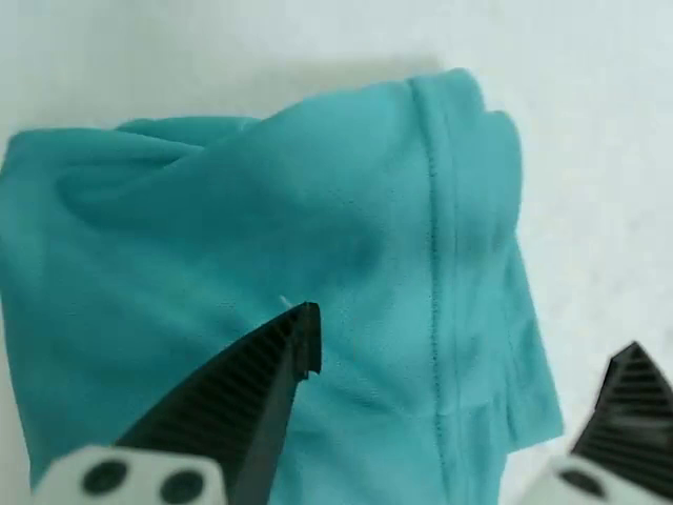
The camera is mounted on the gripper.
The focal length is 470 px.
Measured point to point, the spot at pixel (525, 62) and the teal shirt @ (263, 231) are 11 centimeters apart.
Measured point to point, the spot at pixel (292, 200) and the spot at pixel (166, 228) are 5 centimeters apart.
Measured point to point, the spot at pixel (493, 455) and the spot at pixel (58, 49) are 22 centimeters apart.
